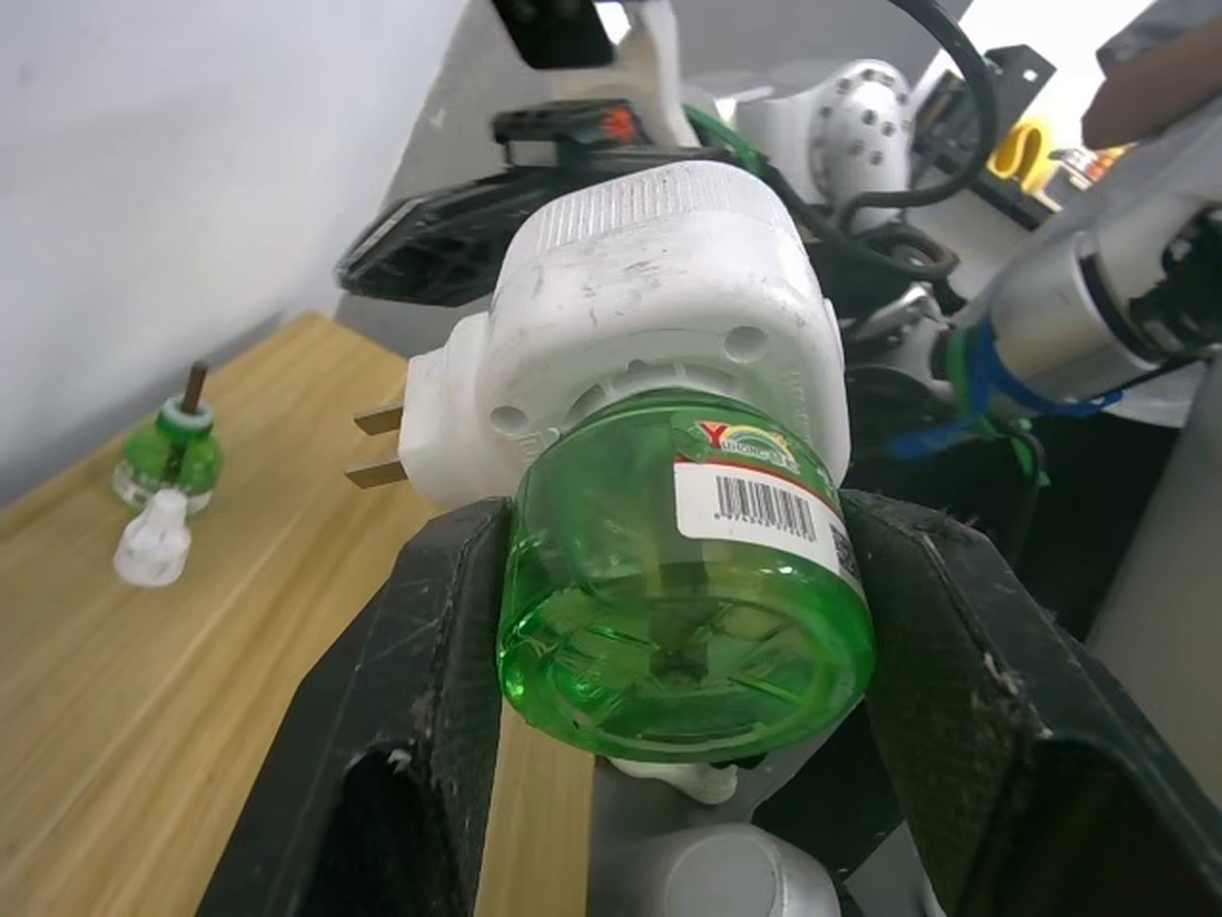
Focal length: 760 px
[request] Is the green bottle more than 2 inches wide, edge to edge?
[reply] No.
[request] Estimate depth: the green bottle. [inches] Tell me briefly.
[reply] The depth is 2.8 inches.
